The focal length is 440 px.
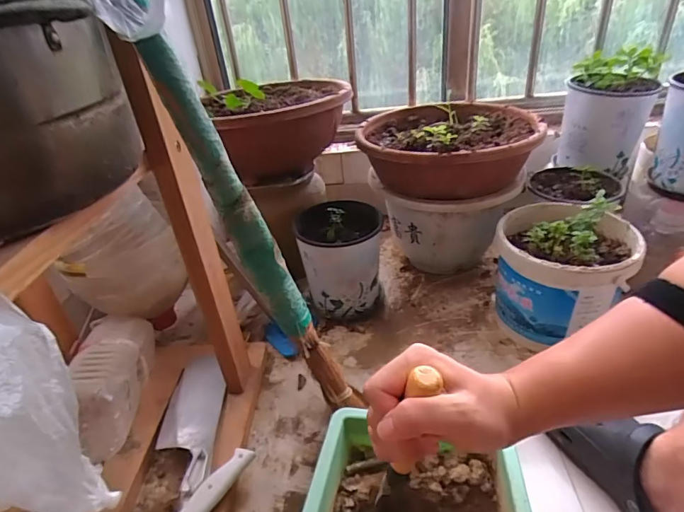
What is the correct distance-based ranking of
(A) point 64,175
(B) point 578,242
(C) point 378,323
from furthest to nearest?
(C) point 378,323
(B) point 578,242
(A) point 64,175

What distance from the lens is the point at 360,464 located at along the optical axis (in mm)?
464

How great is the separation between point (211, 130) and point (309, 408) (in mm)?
438

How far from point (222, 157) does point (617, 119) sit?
720 mm

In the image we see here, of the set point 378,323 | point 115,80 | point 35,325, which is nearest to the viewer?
point 35,325

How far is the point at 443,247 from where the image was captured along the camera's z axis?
83.7 cm

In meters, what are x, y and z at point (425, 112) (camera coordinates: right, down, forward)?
(0.174, -0.302, 0.915)

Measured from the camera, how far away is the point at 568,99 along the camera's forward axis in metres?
0.885

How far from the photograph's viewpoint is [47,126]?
29.6 cm

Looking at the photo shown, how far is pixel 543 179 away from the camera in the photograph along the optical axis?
2.771 feet

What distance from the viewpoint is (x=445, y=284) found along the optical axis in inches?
34.98

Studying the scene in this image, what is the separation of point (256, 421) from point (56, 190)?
0.458 m

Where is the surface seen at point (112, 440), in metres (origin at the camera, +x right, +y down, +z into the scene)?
(-0.284, 0.228, 0.538)

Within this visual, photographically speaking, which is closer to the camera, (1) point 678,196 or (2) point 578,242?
(2) point 578,242

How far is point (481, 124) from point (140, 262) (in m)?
0.653

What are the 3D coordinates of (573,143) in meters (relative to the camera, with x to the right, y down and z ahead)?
(0.451, -0.220, 0.849)

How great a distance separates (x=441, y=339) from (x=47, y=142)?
63.2cm

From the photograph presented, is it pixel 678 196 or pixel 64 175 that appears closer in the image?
pixel 64 175

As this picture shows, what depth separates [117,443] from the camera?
1.791 feet

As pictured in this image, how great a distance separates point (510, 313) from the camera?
0.714 metres

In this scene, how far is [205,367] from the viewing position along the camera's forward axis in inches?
28.28

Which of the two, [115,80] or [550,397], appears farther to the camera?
[115,80]

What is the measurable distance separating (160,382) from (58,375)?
1.638 ft
